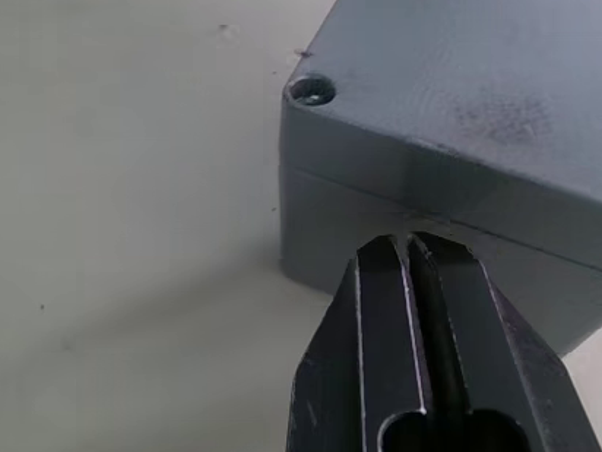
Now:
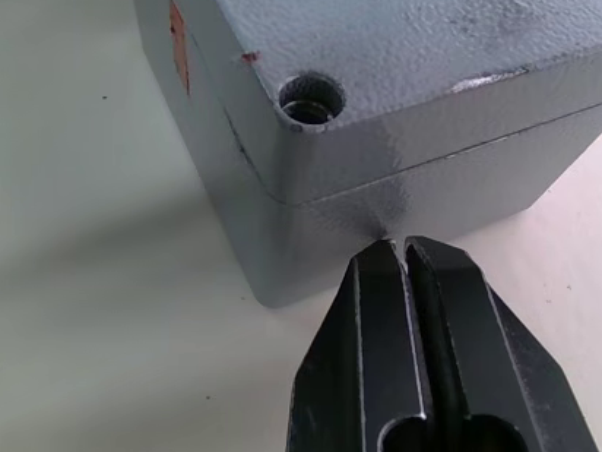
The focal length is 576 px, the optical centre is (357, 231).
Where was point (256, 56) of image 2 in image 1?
moved
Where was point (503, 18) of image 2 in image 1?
moved
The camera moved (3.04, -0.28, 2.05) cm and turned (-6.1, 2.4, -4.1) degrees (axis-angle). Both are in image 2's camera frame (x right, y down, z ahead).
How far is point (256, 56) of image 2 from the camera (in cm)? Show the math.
In image 1: it moved, so can't triangulate
Depth by eye: about 7.0 cm
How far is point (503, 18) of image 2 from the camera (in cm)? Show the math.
In image 1: it moved, so can't triangulate
Depth by eye: about 8.2 cm
